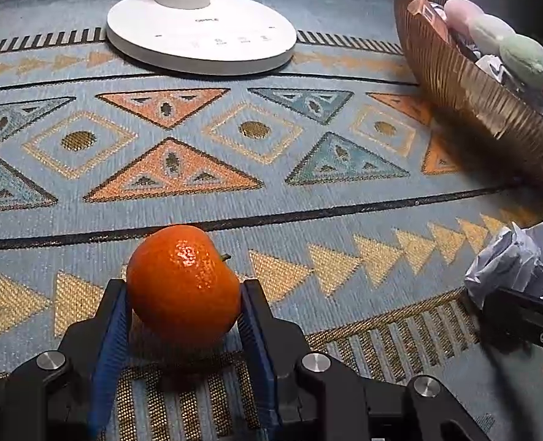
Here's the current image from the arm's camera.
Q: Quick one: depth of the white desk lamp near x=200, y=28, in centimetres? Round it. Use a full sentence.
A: The camera is separated from the white desk lamp near x=200, y=28 by 25 centimetres.
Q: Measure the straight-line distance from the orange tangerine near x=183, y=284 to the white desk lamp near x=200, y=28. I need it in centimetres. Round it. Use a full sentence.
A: From the orange tangerine near x=183, y=284 to the white desk lamp near x=200, y=28 it is 23 centimetres.
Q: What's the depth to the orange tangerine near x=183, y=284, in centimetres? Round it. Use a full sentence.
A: The distance between the lens and the orange tangerine near x=183, y=284 is 10 centimetres.
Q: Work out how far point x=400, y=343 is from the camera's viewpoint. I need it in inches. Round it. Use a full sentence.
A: Looking through the camera, point x=400, y=343 is about 6 inches away.
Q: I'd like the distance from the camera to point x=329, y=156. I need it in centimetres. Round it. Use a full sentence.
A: Along the camera's viewing axis, point x=329, y=156 is 22 centimetres out.
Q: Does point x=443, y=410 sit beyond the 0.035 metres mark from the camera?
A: Yes.
